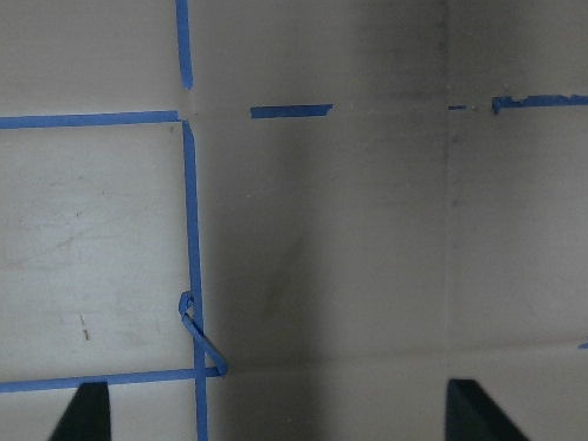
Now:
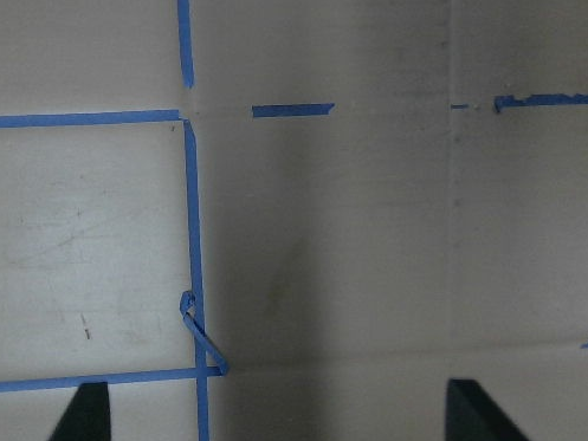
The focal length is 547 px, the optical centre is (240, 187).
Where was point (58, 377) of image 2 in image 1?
[57, 378]
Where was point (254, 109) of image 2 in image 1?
[253, 110]
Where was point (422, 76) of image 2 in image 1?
[421, 77]
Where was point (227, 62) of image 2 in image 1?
[226, 63]
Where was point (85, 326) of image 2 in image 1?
[84, 327]
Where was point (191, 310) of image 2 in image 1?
[189, 311]
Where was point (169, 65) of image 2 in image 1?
[168, 66]
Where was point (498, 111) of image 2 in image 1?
[496, 112]
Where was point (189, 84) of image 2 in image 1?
[188, 85]
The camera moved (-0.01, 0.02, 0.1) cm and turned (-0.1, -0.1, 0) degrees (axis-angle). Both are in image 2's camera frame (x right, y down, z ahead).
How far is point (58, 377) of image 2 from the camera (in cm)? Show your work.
Same point in image 1: (57, 378)
Lens distortion: small
Corrected for the turn = (57, 378) rotated by (0.1, 0.1, 0) degrees = (58, 377)
Disparity in x = 58 − 58 = 0 px, too small to triangulate
Depth ≈ 50.5 cm
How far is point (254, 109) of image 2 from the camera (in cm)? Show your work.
Same point in image 1: (253, 110)
Lens distortion: small
Corrected for the turn = (253, 110) rotated by (0.1, 0.1, 0) degrees = (254, 109)
Disparity in x = 254 − 254 = 0 px, too small to triangulate
Depth ≈ 48.8 cm
